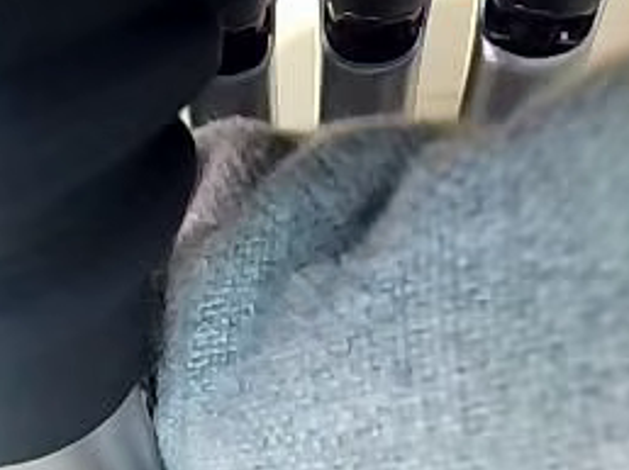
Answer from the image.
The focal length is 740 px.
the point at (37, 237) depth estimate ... 5.8 centimetres
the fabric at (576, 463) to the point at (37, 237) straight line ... 4.9 centimetres
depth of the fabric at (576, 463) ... 6.3 centimetres
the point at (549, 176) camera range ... 6.8 centimetres
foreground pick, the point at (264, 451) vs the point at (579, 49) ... the point at (264, 451)
